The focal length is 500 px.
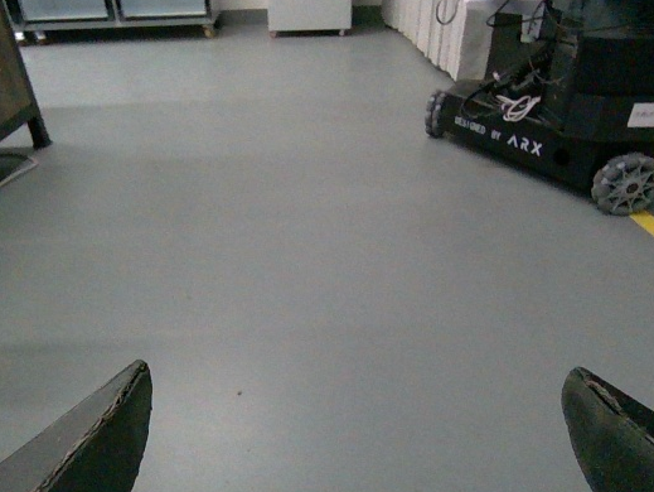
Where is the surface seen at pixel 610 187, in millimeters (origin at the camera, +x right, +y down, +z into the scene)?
(675, -139, 1210)

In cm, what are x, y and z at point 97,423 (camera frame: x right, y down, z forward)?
(-3.6, 2.8, 7.7)

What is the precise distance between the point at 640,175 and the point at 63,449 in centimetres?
137.2

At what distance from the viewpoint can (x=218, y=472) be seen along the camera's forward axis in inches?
25.86

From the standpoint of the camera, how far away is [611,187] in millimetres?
1209

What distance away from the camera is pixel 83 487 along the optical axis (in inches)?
2.85

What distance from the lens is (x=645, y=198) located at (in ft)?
4.026

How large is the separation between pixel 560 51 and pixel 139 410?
131.7 cm

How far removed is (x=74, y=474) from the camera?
0.230 feet

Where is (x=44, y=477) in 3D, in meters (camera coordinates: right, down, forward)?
(-0.039, 0.032, 0.066)

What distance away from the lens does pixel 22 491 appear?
63 millimetres

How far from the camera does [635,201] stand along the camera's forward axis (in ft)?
4.075

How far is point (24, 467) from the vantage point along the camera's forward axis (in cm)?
6.8

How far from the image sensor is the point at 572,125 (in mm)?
1157
